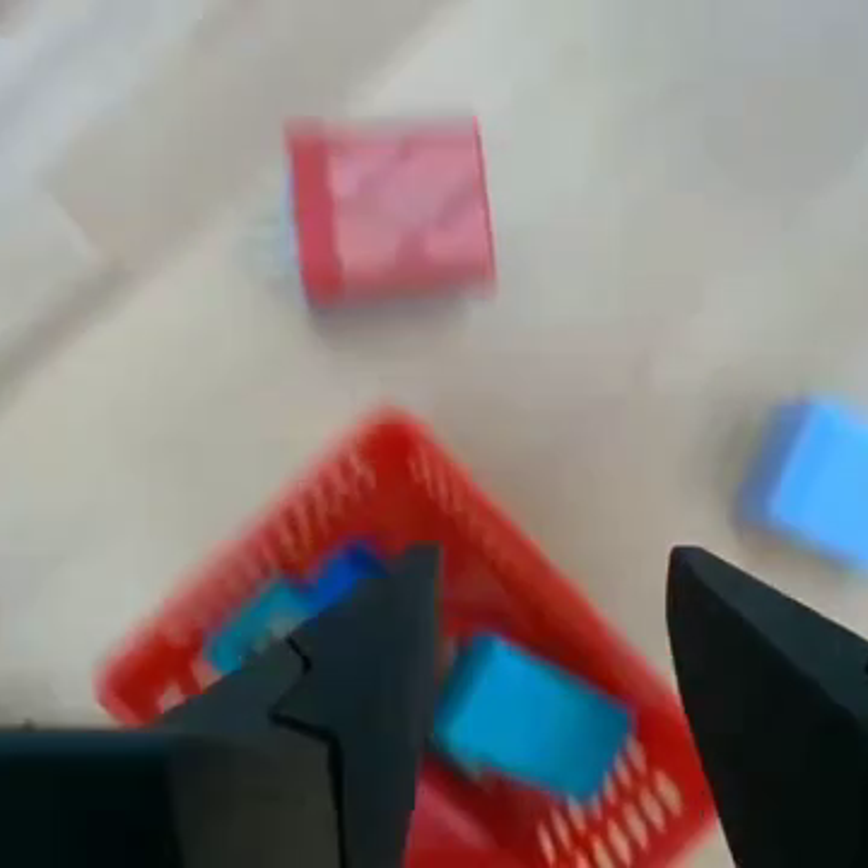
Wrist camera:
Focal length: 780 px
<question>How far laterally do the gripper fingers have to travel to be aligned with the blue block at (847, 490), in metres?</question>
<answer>Right: 0.113 metres.</answer>
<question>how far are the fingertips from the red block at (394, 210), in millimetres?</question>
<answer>Around 143 millimetres.</answer>
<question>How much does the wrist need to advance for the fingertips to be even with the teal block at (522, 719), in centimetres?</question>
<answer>Around 10.3 centimetres.</answer>
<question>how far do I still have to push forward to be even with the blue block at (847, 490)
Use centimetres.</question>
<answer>Around 14.3 centimetres.</answer>
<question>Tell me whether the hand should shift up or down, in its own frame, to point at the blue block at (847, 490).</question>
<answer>Down.</answer>
